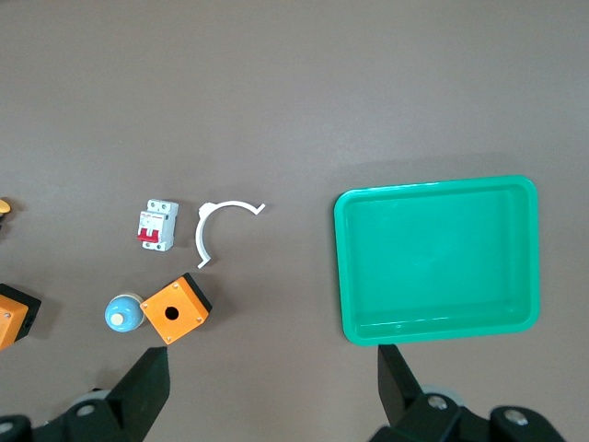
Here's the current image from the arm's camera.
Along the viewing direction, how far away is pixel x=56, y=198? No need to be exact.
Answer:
23in.
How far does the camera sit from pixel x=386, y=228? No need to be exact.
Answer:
24in.
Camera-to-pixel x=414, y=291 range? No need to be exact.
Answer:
24in.
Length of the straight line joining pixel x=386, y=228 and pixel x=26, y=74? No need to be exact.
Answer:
25in.
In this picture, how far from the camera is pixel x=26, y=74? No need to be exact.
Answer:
23in.
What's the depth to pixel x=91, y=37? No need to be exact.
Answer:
22in.
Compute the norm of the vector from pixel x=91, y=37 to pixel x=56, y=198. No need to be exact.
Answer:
11in.
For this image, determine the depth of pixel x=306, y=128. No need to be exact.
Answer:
23in.
